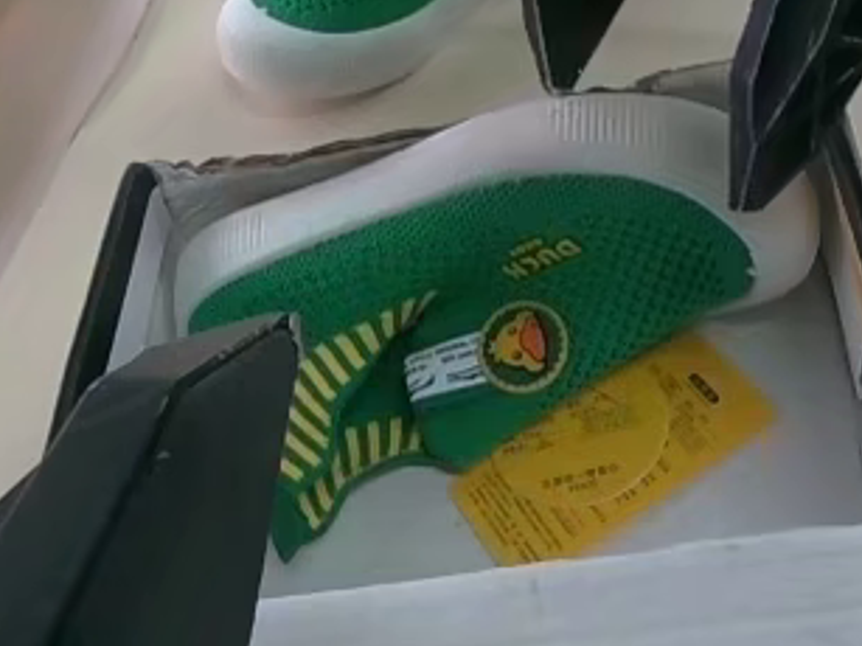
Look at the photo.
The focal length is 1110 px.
The yellow tag near (610, 453) has a depth from the camera of 26.6 centimetres.
End to end, the yellow tag near (610, 453) spans about 7.4 centimetres.
